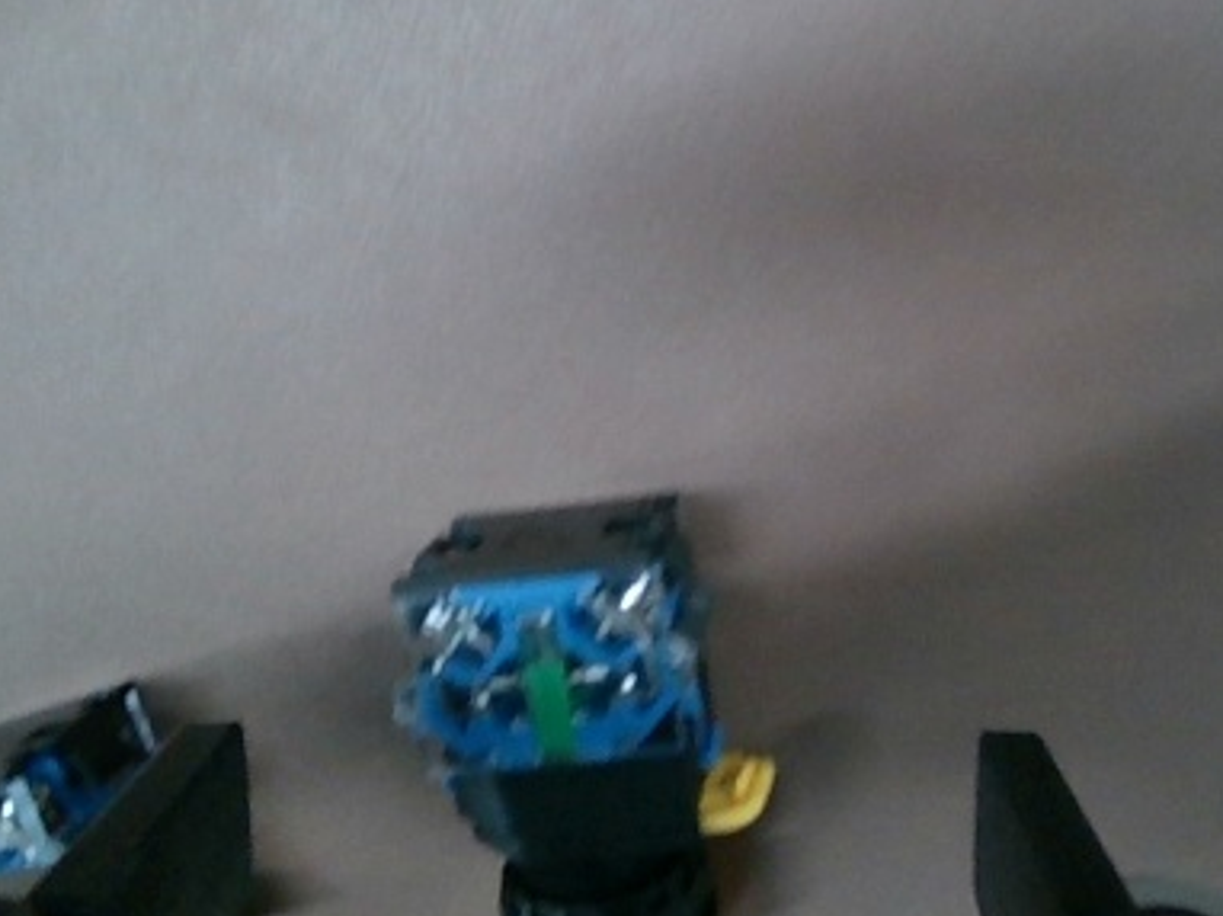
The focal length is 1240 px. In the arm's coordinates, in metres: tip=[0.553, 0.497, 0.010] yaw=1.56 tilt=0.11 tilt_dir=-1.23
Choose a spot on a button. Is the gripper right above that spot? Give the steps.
Button: at (565, 767)
Going straight down, the gripper lands at: (624, 757)
Error right in the image ~ -0.005 m
Error up in the image ~ 0.007 m
Image right, in the arm's axes = (cos(yaw), sin(yaw)) = (cos(1.56), sin(1.56)) = (0.011, 1.000)
Image up, in the arm's axes = (-sin(yaw), cos(yaw)) = (-1.000, 0.011)
Move = error right * image right + error up * image up = -0.005 * (0.011, 1.000) + 0.007 * (-1.000, 0.011) = (-0.007, -0.005) m
Goal = tip + move = (0.553, 0.497) + (-0.007, -0.005) = (0.546, 0.492) m
Length of the move = sqrt((-0.007)**2 + (-0.005)**2) = 0.009 m
Lined up (within 0.02 m)? 0.009 < 0.02, so yes
